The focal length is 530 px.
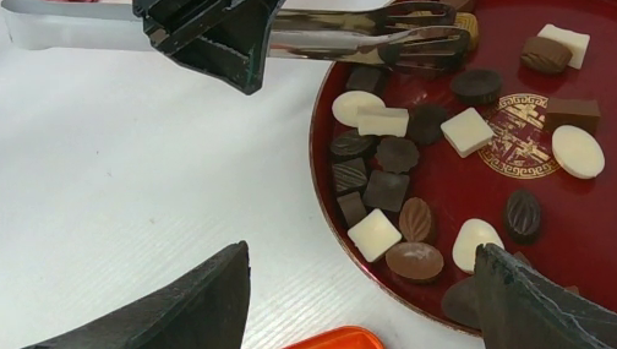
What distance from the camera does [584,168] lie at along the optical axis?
323 mm

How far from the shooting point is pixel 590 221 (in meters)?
0.320

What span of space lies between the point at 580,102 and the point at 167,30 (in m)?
0.263

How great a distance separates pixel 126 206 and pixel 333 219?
0.588 feet

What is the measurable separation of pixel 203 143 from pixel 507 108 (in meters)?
0.239

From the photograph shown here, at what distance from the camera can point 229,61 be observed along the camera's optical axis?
0.331m

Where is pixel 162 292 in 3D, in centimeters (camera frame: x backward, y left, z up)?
(-10.7, 2.8, -2.3)

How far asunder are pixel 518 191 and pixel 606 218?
0.058 metres

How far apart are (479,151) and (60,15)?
0.875ft

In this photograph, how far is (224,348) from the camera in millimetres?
122

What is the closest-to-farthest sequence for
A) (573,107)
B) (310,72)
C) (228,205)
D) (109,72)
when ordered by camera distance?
(573,107)
(228,205)
(310,72)
(109,72)

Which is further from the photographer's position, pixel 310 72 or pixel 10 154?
pixel 10 154

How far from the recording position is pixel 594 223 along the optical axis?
1.045 ft

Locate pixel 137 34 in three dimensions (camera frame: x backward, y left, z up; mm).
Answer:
(-300, 91, 75)

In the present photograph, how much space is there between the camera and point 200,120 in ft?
1.487

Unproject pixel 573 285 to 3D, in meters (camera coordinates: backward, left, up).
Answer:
(-0.303, -0.161, -0.068)

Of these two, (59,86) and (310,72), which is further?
(59,86)

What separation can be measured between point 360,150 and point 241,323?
0.818 feet

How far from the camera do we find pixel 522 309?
9.9 centimetres

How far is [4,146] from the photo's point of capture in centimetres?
50.0

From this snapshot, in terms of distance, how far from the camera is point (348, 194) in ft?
1.201

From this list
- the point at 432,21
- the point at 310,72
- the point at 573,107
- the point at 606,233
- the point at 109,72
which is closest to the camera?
the point at 606,233

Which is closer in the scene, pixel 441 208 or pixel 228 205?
pixel 441 208
